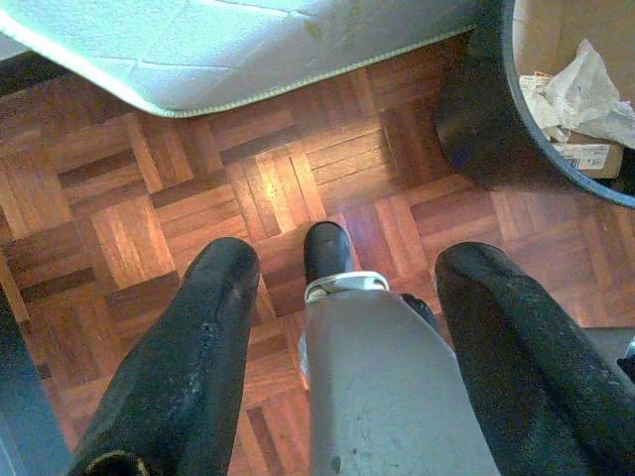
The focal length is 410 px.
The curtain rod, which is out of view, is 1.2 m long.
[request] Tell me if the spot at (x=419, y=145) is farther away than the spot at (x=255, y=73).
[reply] yes
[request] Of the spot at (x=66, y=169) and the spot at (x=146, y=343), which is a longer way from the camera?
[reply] spot at (x=66, y=169)
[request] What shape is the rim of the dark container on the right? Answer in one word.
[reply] Round
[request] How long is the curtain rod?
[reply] The curtain rod is 1.2 m long.
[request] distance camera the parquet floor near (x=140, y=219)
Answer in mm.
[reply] 626
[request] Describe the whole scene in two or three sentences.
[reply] The camera looks down at a reddish-brown parquet floor, with a grey and black gripper reaching in from the bottom. A pale quilted item with a light edge is at the top. At the upper right is a dark round container holding crumpled, whitish scraps and other litter.
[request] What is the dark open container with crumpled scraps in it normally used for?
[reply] Holding rubbish
